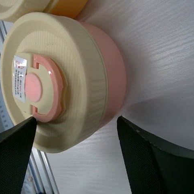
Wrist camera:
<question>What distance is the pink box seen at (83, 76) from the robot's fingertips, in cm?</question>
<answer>6.1</answer>
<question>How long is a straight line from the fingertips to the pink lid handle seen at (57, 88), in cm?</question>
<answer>4.8</answer>
